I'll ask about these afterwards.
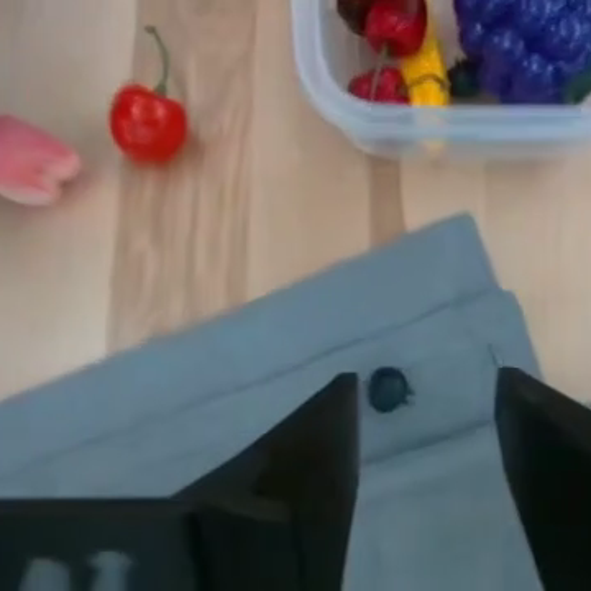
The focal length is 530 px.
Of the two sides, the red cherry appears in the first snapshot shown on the left.
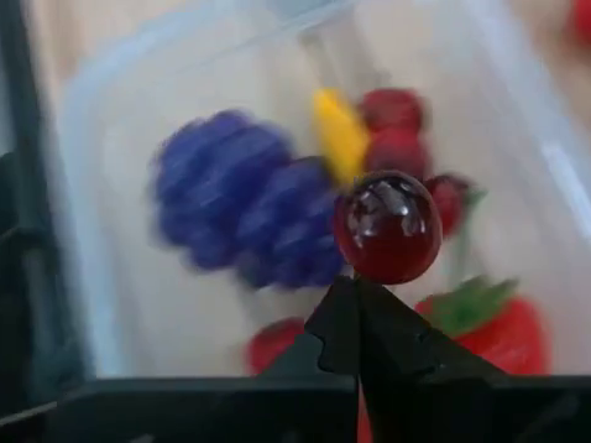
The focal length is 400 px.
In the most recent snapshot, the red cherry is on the right.
